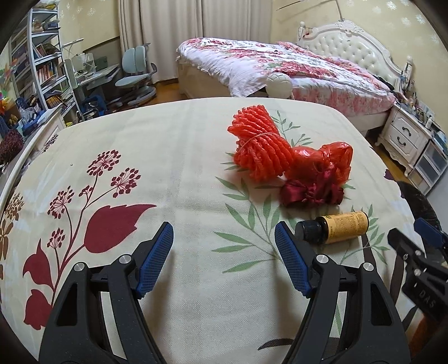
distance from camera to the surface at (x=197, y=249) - 12.5 centimeters
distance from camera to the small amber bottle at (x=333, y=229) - 11.0 centimeters
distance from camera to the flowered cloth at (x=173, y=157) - 19.7 centimeters
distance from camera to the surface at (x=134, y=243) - 12.6 centimeters
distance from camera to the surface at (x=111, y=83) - 184.7 centimeters
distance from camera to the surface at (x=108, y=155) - 20.7 centimeters
